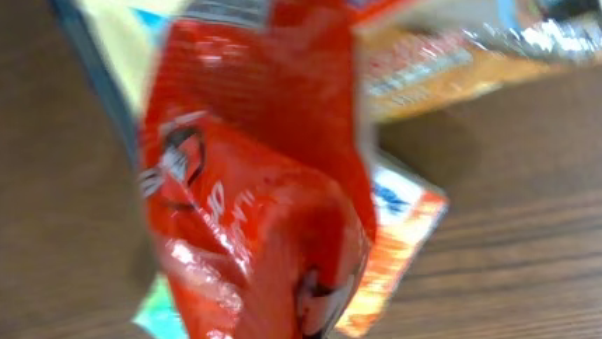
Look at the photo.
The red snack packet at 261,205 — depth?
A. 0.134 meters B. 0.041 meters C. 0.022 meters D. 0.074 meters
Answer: D. 0.074 meters
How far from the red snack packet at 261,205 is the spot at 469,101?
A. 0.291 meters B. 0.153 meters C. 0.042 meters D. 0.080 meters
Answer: B. 0.153 meters
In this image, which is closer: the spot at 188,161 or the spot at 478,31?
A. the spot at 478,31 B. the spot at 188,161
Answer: B. the spot at 188,161
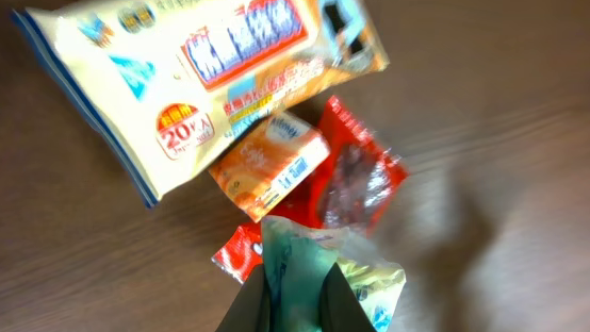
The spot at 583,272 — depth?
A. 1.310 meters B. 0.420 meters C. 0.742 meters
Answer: B. 0.420 meters
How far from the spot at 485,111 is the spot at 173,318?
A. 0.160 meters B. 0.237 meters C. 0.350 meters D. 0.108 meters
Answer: C. 0.350 meters
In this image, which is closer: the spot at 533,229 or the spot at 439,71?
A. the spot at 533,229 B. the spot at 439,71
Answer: B. the spot at 439,71
